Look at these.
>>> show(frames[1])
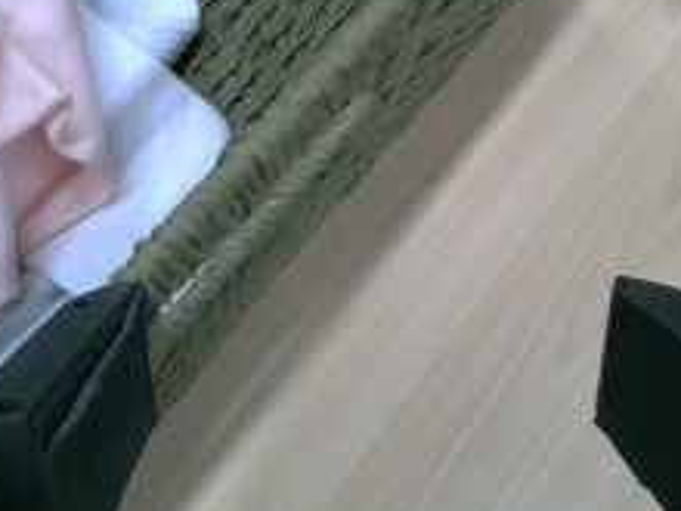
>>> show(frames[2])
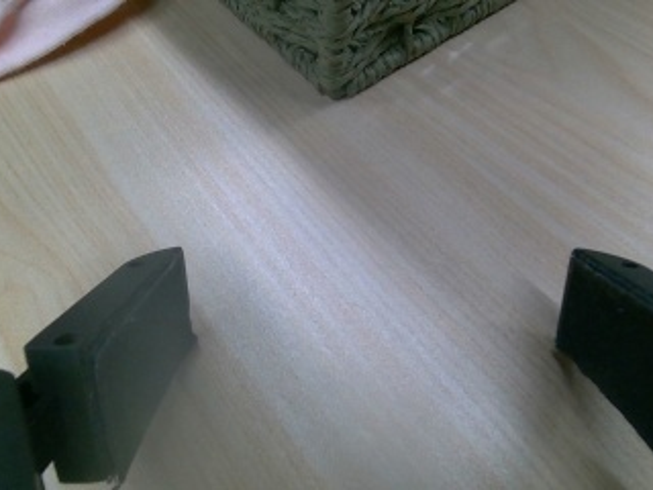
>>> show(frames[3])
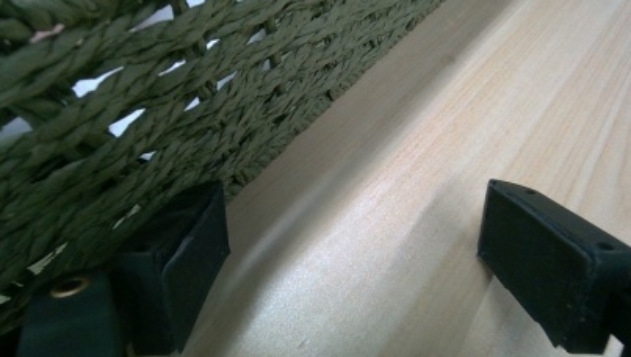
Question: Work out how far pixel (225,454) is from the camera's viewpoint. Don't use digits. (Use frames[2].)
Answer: Nine centimetres.

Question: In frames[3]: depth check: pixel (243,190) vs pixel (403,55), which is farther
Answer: Pixel (403,55).

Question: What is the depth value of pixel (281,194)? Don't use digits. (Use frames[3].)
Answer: Eleven centimetres.

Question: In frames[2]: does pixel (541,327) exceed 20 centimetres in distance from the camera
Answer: No.

